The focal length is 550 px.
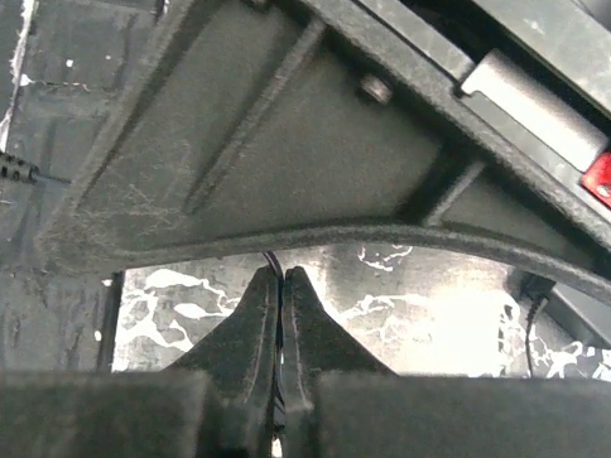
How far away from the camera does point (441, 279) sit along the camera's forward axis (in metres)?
0.31

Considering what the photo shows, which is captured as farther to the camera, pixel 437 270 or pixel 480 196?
pixel 437 270

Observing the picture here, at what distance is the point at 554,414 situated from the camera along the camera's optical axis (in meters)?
0.03

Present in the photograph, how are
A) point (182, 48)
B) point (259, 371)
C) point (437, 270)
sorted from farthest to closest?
point (437, 270)
point (182, 48)
point (259, 371)

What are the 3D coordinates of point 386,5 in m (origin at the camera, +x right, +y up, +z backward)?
(0.014, 0.038, -0.092)

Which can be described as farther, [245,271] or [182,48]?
[245,271]

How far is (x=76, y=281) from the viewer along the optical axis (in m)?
0.27

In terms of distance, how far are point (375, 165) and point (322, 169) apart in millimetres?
11

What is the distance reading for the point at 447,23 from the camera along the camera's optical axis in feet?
0.33

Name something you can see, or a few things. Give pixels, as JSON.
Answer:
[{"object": "thin black lead", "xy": [273, 265]}]

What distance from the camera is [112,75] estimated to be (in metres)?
0.28

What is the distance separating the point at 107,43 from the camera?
28.3cm

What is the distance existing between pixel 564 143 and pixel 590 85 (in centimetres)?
1.2

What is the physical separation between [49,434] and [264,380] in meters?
0.04

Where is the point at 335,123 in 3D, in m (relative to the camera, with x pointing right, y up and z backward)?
(0.006, 0.021, -0.108)

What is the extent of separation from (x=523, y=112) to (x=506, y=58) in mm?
10

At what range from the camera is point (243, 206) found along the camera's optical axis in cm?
11.5

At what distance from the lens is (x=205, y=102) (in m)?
0.11
